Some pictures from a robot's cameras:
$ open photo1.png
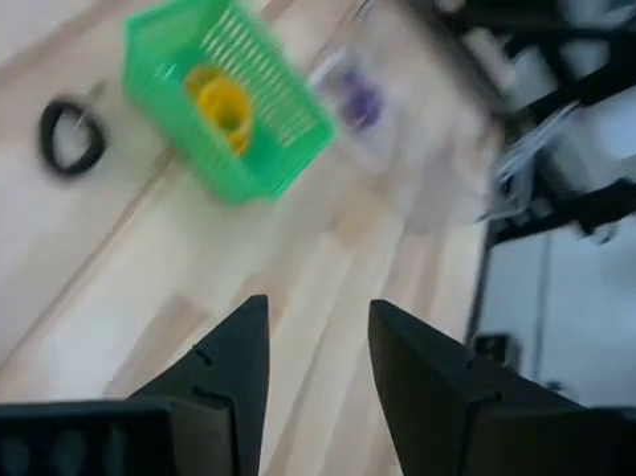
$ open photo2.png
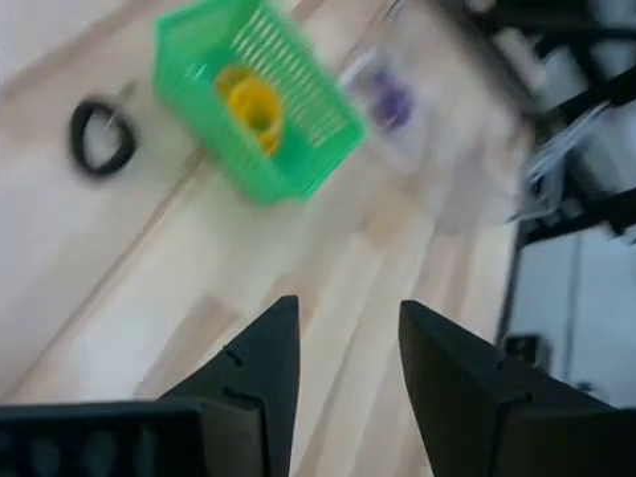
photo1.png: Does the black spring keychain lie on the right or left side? left
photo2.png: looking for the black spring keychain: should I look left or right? left
